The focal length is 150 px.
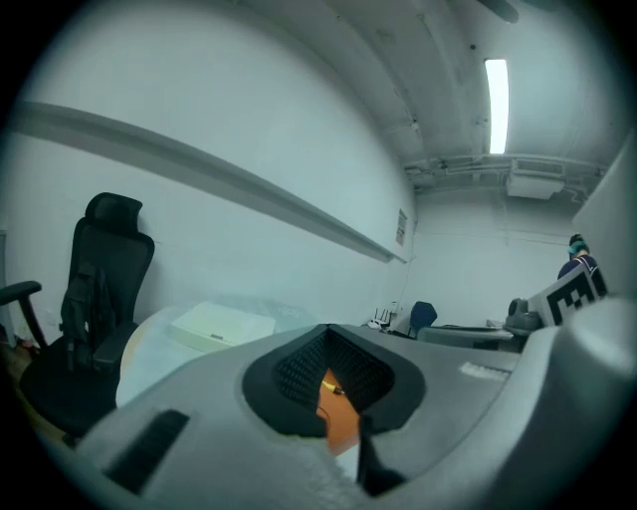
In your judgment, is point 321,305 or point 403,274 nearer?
point 321,305

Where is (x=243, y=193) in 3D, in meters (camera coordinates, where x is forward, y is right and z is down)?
(0.865, -0.492, -0.384)

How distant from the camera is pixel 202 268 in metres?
0.744

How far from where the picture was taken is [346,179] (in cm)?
124.7

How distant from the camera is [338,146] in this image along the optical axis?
1152 millimetres

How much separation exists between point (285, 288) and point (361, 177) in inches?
50.16

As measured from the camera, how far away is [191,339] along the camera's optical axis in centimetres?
33.3

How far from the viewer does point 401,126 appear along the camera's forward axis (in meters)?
1.419

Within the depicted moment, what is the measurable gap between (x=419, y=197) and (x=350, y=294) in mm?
2512

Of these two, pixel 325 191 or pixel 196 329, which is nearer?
pixel 196 329

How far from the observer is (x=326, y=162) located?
1082mm

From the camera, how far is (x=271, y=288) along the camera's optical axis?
1.045 m

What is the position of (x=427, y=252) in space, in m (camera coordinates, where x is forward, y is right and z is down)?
(2.333, 1.904, -0.018)

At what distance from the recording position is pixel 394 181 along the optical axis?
75.70 inches

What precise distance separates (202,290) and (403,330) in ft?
9.418

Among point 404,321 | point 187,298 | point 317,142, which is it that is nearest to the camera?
point 187,298

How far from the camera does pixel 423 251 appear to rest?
2389 mm

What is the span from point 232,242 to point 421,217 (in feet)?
10.093

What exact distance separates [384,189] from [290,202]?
1.297 metres

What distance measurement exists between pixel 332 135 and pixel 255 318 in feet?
4.707

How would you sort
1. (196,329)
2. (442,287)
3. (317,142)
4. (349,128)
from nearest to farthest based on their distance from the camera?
1. (196,329)
2. (317,142)
3. (349,128)
4. (442,287)

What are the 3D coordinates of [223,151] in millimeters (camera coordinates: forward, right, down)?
(617, -505, -533)

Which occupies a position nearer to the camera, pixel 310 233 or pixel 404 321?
pixel 310 233
